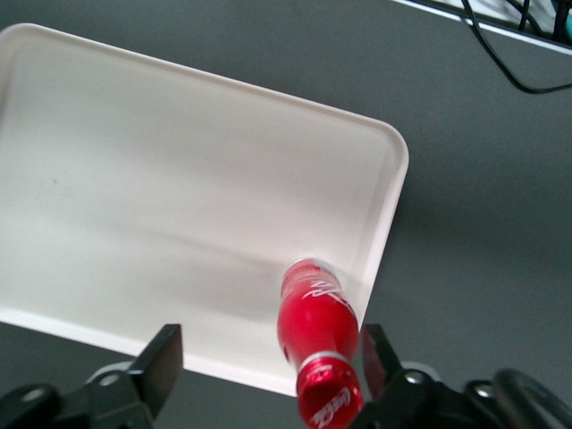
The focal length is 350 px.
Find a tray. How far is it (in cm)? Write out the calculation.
Position in the image: (165, 187)
Endpoints: (133, 354), (210, 74)
Apparent size = sqrt((210 - 133)^2 + (354 - 74)^2) = 290 px
True size ≈ 26.6 cm
Depth = focal length * true size / apparent size = 350 * 26.6 / 290 = 32.1 cm
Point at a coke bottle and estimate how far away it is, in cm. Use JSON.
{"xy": [318, 337], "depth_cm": 18.6}
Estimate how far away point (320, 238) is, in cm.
31.8
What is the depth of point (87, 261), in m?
0.313
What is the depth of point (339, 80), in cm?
31.0
